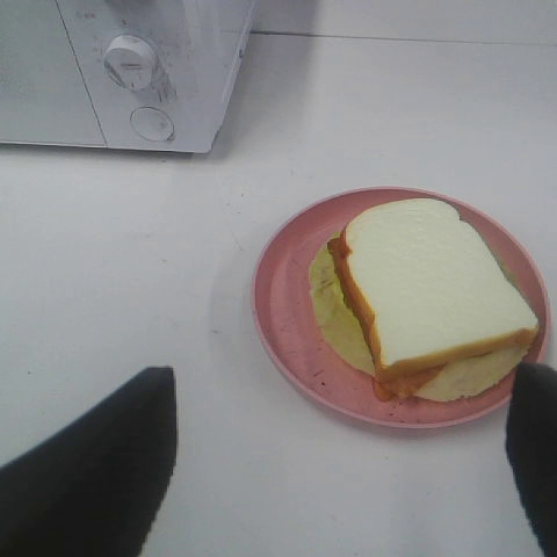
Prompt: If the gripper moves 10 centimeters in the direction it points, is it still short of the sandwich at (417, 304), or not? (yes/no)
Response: yes

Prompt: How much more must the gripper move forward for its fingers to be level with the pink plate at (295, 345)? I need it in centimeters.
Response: 25.1 centimeters

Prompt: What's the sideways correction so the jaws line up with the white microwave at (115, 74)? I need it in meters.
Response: left 0.168 meters

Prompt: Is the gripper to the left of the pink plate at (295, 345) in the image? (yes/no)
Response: no

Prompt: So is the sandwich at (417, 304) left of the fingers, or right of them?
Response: right

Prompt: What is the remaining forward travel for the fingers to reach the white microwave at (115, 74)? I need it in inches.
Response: 14.7 inches

